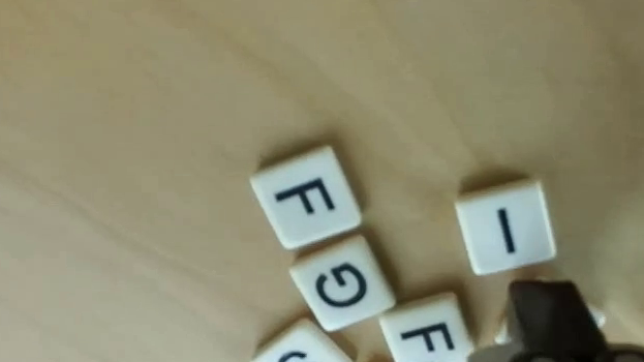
What is the direct line distance between the surface at 623,72 and the surface at 351,124?
[A] 3 cm
[B] 12 cm
[C] 6 cm
[D] 25 cm
Answer: C
Depth reading at the surface at 535,222?
[A] 16 cm
[B] 9 cm
Answer: A
Q: distance between the surface at 178,288 and the surface at 264,189?
[A] 4 cm
[B] 2 cm
Answer: A
